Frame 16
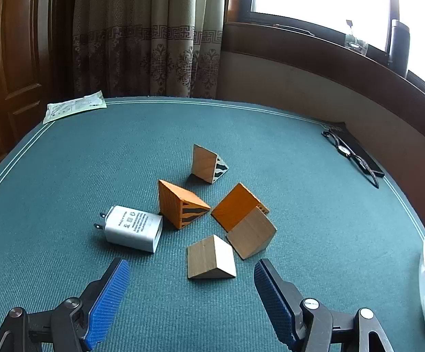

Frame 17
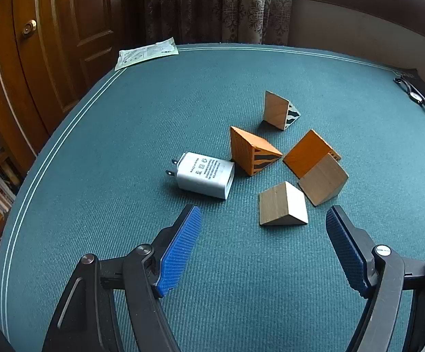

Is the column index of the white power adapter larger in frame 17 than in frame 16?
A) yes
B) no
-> A)
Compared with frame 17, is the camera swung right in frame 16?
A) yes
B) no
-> A)
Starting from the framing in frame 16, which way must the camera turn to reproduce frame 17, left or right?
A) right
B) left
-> B)
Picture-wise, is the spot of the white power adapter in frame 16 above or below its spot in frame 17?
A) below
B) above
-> A)
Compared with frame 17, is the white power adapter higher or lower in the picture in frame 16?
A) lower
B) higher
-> A)
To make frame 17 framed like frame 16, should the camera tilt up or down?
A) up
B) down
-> A)
